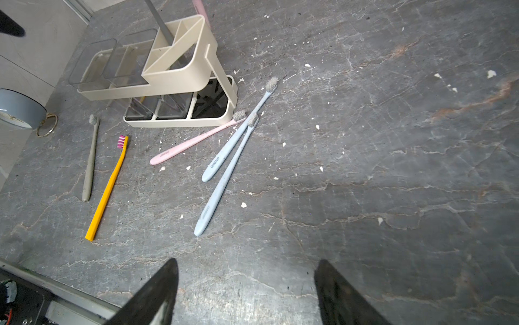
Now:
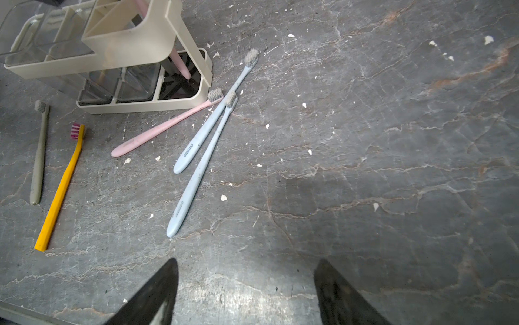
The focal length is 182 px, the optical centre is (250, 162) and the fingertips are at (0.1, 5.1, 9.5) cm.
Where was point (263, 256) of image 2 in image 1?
[277, 258]
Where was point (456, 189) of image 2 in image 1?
[457, 209]
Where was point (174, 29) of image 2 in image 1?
[211, 65]
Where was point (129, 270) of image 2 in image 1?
[161, 262]
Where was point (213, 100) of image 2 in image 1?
[237, 119]
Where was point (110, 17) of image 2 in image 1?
[164, 58]
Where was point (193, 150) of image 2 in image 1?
[219, 162]
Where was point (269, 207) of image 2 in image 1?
[283, 216]
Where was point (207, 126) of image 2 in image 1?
[231, 142]
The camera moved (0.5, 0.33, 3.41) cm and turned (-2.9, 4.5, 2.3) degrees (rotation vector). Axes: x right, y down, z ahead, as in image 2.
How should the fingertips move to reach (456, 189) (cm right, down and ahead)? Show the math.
Same point in image 1: (457, 209)
Lens distortion: small
Without the rotation = (457, 209) rotated by (2.9, -4.5, -2.3) degrees = (426, 189)
Shift in x = 426 − 456 = -30 px
Pixels from centre = 426 − 250 = 176 px
Depth = (focal length × move right − pixels from centre × move ahead) ÷ shift = (182 × 0.5 − 176 × 3.41) ÷ (-30) = (91 − 600.16) ÷ (-30) = -509.16 ÷ (-30) = 17.0 cm
Right of the camera ≈ 19.4 cm
Down from the camera ≈ 2.3 cm
From the fingertips = (right, down, depth) − fingertips = (19.4, 2.3, 17.0) − (0.1, 5.1, 9.5) = (19.3, -2.8, 7.5) cm
Is that point where the fingertips would close? no
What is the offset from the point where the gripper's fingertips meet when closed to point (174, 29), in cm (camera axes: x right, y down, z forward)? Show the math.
Same point in image 1: (211, 65)
Lens distortion: small
Without the rotation = (211, 65) rotated by (2.9, -4.5, -2.3) degrees = (190, 53)
Shift in y = 53 − 29 = 24 px
Pixels from centre = 53 − 162 = -109 px
Depth = (focal length × move down − pixels from centre × move ahead) ÷ shift = (182 × 0.33 − (-109) × 3.41) ÷ 24 = (60.06 − (-371.69)) ÷ 24 = 431.75 ÷ 24 = 18.0 cm
Right of the camera ≈ -7.4 cm
Down from the camera ≈ -12.3 cm
From the fingertips = (right, down, depth) − fingertips = (-7.4, -12.3, 18.0) − (0.1, 5.1, 9.5) = (-7.5, -17.4, 8.5) cm
Is that point where the fingertips would close? no
